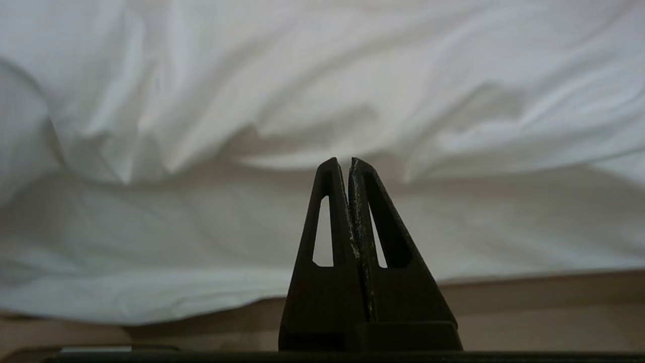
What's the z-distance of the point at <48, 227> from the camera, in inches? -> roughly 15.5 in
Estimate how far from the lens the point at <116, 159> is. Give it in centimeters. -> roughly 28.0 cm
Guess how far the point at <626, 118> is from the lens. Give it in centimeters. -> roughly 24.4 cm
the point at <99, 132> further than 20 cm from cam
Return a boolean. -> true
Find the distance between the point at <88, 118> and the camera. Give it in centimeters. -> roughly 26.4 cm
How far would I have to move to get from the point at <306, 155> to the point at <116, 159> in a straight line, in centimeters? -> roughly 16.4 cm
